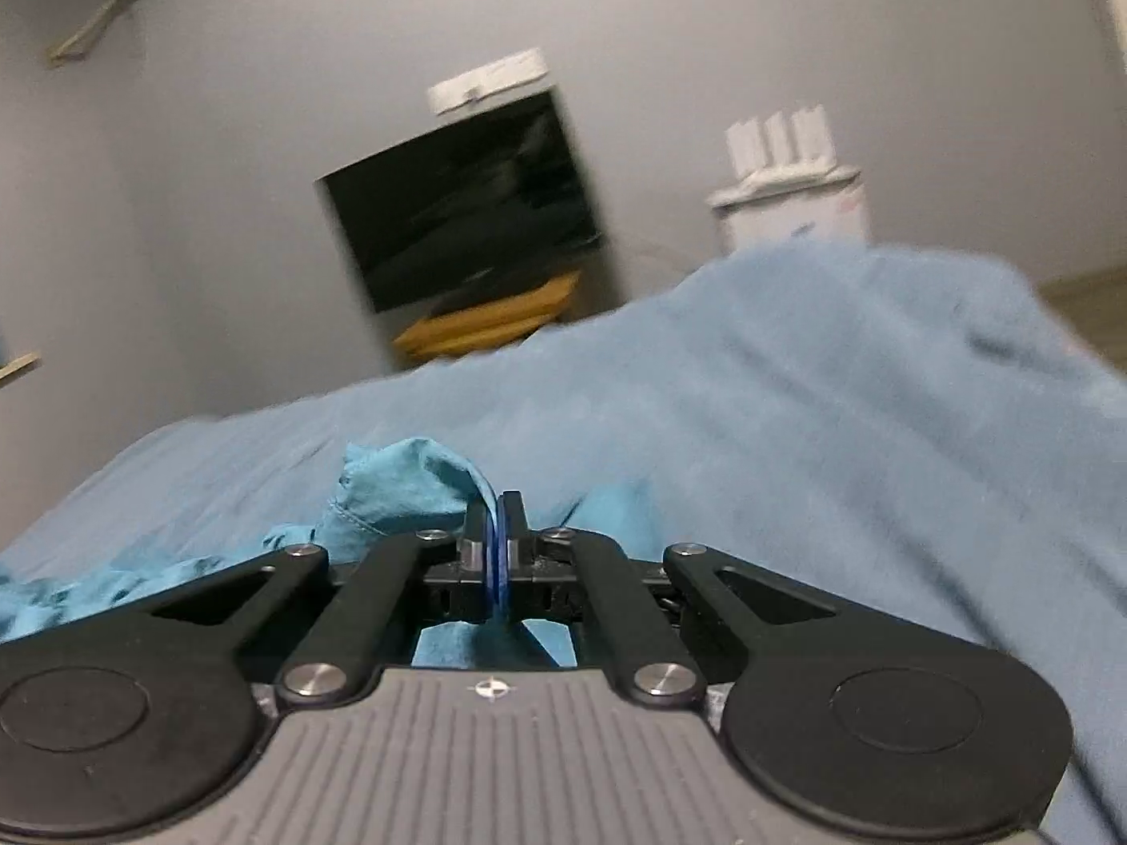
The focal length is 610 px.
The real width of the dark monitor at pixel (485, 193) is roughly 0.49 m.
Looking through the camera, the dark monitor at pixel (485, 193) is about 1.82 m away.
